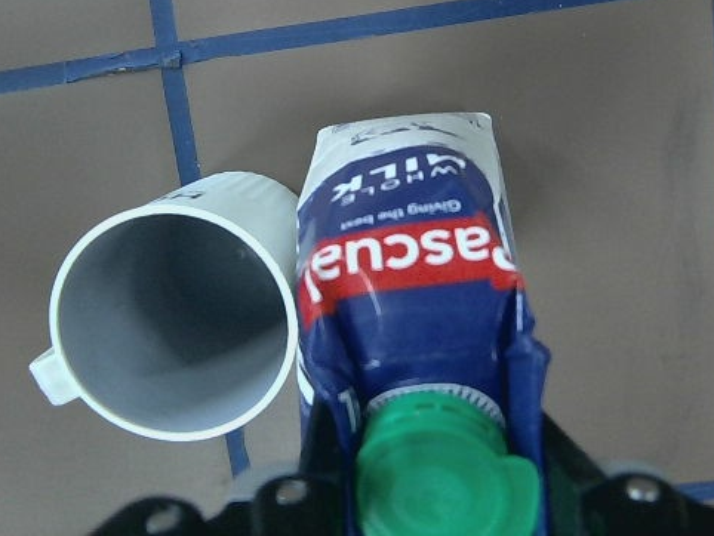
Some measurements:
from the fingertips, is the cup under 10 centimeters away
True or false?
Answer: false
